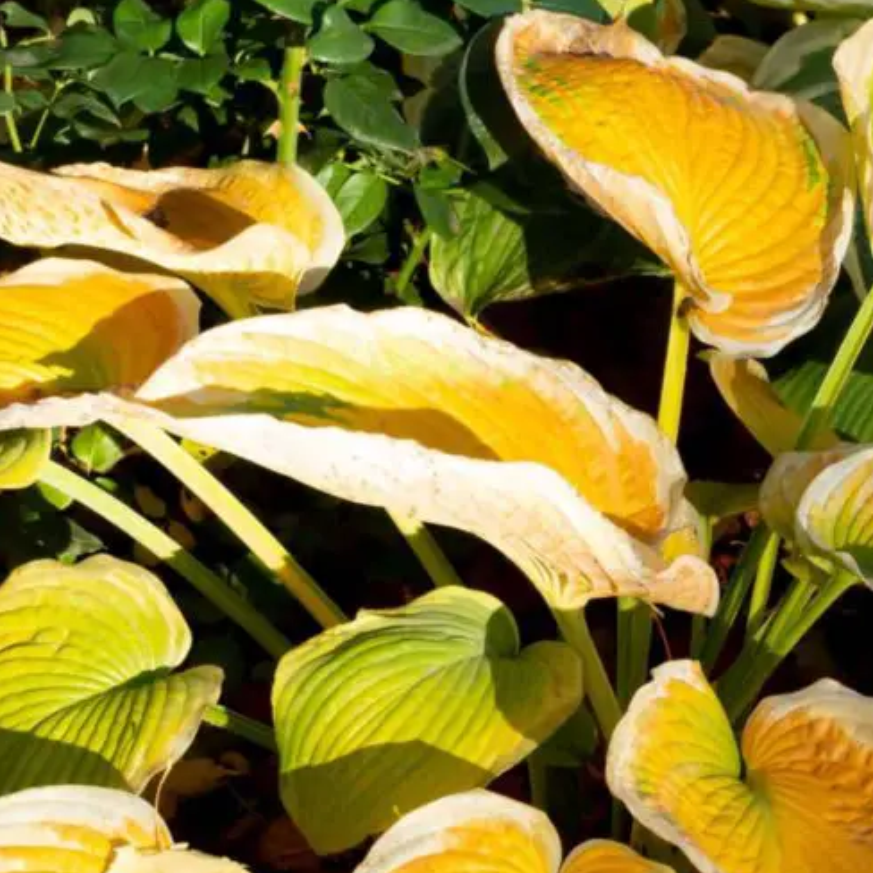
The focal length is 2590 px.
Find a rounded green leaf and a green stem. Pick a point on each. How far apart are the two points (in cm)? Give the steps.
Rounded green leaf: at (18, 707), depth ≈ 115.8 cm
Green stem: at (165, 553), depth ≈ 127.4 cm
Offset across the image ≈ 8.3 cm
Depth offset = 127.4 - 115.8 = 11.6 cm
Total distance = √(offset across the image² + depth offset²) = √(8.3² + 11.6²) = 14.3 cm
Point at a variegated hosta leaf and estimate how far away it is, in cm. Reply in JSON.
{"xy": [453, 444], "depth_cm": 113.2}
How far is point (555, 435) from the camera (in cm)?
114.6
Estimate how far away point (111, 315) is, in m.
1.21
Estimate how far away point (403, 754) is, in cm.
115.2
